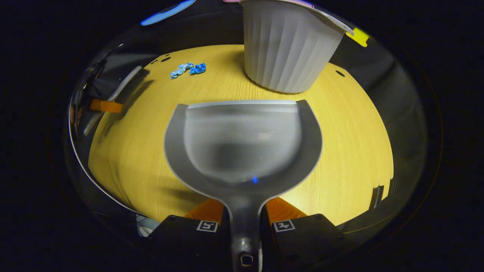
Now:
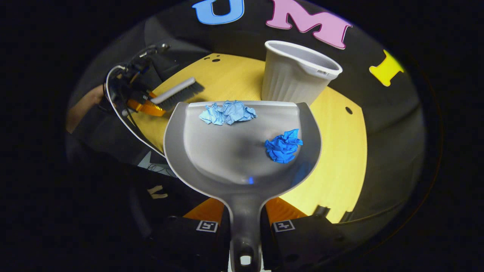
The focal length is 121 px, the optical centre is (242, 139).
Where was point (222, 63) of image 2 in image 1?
[174, 59]
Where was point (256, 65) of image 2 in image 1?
[218, 48]
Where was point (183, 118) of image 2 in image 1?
moved
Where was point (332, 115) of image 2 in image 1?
[330, 79]
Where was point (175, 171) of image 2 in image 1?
moved
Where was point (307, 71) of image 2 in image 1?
moved
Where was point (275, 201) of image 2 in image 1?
on the gripper
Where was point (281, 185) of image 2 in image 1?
on the gripper
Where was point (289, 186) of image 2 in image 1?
on the gripper
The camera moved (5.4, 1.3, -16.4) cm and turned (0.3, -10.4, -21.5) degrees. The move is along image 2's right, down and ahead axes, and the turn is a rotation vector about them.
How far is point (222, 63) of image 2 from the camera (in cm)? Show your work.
Same point in image 1: (174, 59)
Lens distortion: too large to triangulate
Depth by eye: about 59.2 cm
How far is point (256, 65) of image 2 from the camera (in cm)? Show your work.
Same point in image 1: (218, 48)
Lens distortion: too large to triangulate
Depth by eye: about 57.4 cm
